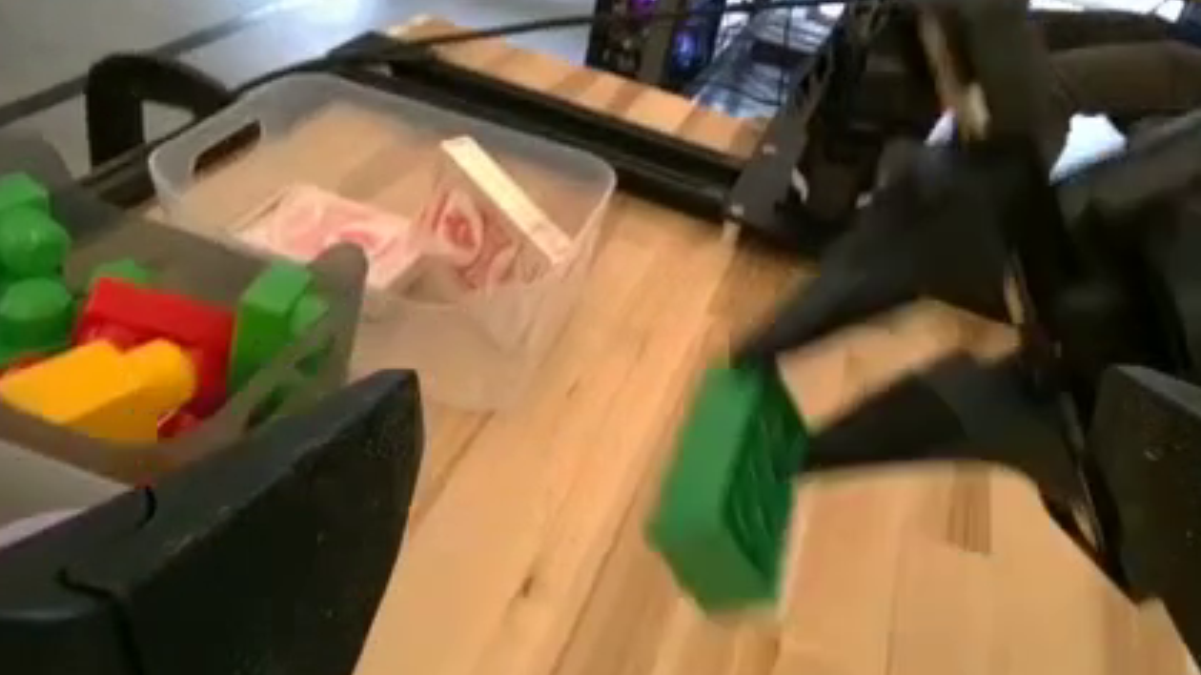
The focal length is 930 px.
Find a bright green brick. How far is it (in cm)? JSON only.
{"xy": [719, 527], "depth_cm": 21.3}
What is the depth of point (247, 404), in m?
0.323
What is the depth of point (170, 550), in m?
0.064
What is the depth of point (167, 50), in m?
2.520
